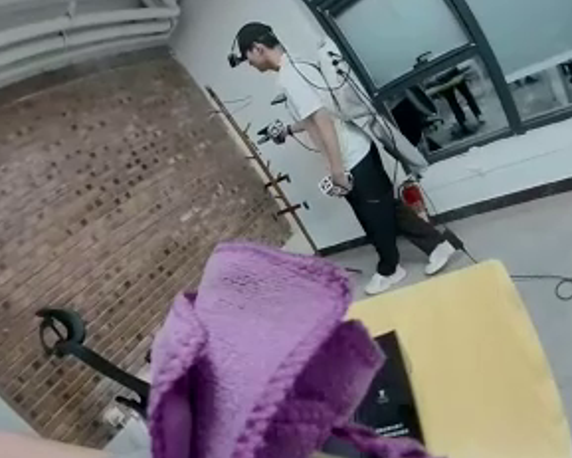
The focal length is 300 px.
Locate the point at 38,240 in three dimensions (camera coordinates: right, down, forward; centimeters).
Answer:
(-136.2, -0.2, 134.2)

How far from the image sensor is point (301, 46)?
2.281 m

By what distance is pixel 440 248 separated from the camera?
1944mm

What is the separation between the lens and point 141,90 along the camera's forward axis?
7.369ft

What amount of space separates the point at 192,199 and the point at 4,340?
5.291 ft

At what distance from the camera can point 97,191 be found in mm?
1719

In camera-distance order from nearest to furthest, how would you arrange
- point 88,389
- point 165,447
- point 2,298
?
point 165,447 → point 2,298 → point 88,389

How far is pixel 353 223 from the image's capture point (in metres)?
2.748

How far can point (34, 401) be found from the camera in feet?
3.374

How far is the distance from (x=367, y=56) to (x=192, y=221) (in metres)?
1.860

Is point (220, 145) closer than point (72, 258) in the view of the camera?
No

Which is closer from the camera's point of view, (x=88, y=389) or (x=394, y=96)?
(x=88, y=389)

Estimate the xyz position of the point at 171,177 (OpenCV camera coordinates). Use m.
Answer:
(-0.851, -0.415, 2.198)

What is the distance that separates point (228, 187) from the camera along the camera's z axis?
2.614m

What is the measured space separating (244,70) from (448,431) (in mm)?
2778

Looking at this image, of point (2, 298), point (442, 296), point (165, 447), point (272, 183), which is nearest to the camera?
point (165, 447)

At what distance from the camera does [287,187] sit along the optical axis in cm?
286.1

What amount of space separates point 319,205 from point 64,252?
2.108 meters

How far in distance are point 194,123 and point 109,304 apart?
1714mm

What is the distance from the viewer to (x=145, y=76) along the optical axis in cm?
232.7

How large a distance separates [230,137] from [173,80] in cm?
73.2

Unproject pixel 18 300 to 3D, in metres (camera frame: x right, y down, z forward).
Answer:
(-1.387, 0.304, 1.158)
